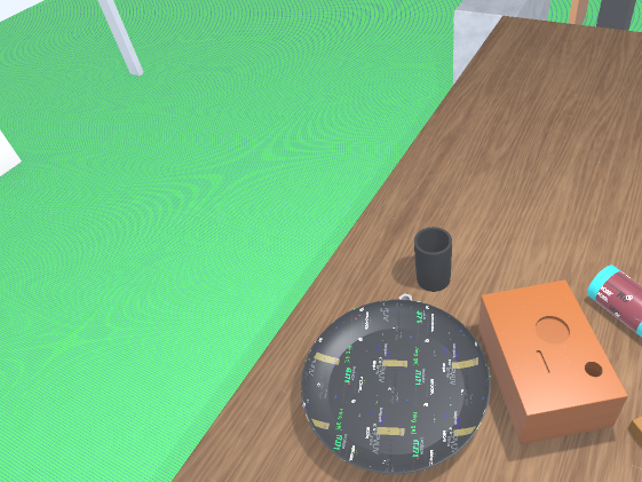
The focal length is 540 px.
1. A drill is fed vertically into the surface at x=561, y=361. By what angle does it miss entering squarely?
About 0 degrees
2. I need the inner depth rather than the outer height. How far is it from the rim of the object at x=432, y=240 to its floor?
About 8 cm
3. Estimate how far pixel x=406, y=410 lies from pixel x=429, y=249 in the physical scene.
About 25 cm
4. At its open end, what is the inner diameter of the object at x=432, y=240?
About 5 cm
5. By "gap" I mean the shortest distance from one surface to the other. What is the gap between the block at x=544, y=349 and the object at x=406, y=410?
About 1 cm
